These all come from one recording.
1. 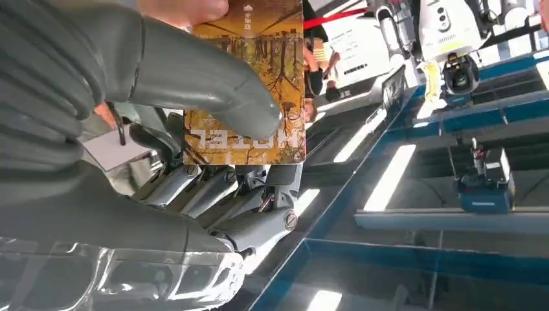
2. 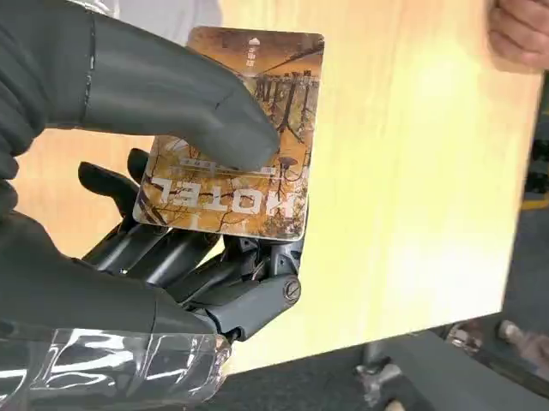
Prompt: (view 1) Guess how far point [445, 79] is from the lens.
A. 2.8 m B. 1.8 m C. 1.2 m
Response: B

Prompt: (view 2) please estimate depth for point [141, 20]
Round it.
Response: 0.2 m

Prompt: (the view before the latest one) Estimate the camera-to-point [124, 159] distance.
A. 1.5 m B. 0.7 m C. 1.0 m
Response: A

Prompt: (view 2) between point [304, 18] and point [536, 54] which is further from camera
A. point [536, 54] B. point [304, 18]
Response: A

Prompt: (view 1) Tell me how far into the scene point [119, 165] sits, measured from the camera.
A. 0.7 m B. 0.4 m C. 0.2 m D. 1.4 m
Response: D

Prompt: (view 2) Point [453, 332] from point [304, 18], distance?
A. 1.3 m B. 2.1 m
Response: B

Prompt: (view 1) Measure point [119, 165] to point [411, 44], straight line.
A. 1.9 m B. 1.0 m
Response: A

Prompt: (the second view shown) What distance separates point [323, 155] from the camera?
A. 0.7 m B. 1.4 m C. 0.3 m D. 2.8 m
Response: C

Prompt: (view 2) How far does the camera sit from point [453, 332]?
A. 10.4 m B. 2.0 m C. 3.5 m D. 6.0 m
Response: B

